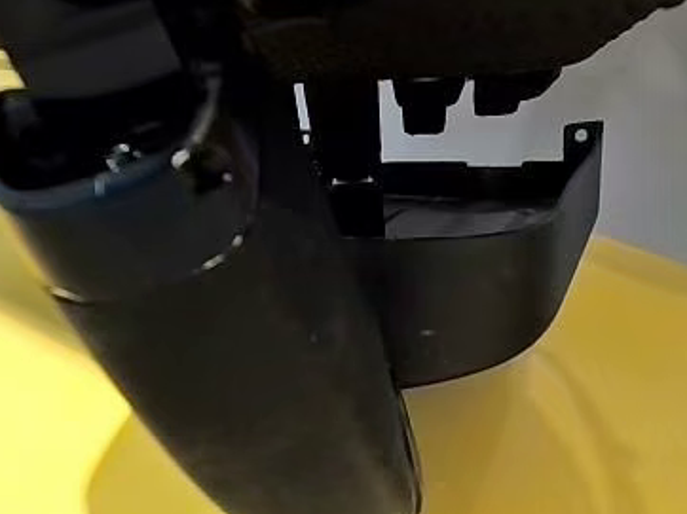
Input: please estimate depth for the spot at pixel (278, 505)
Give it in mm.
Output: 75
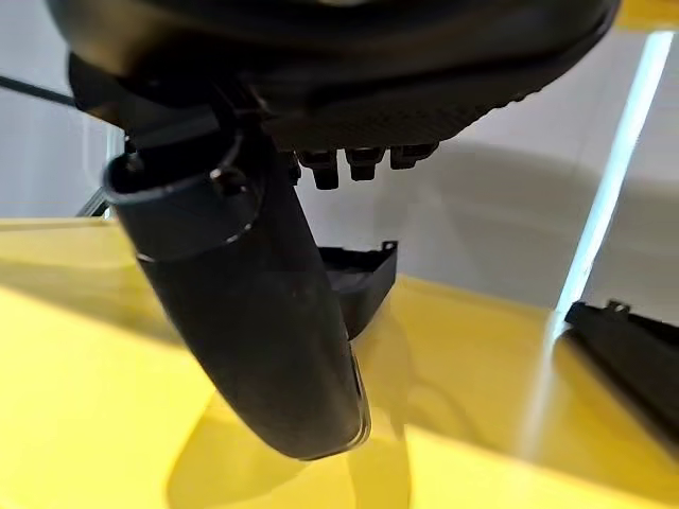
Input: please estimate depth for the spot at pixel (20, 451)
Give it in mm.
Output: 109
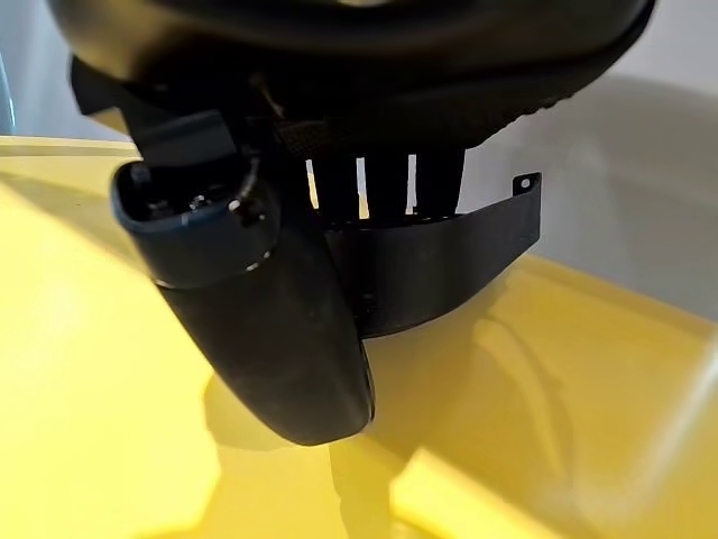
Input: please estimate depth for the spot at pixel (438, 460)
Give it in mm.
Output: 113
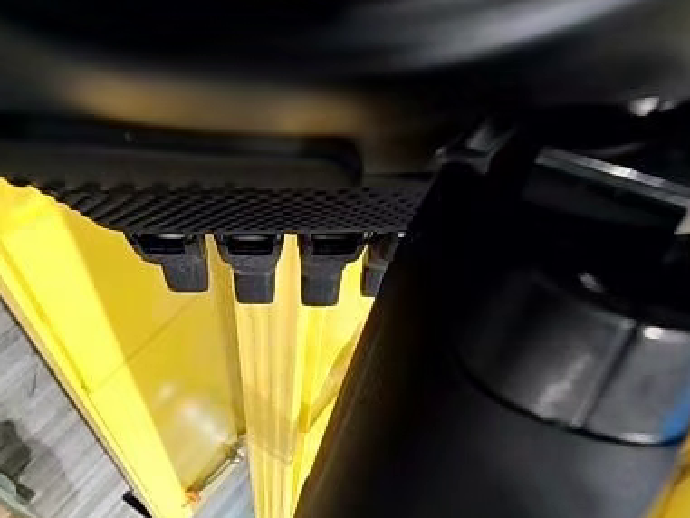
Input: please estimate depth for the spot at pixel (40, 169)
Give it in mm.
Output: 62
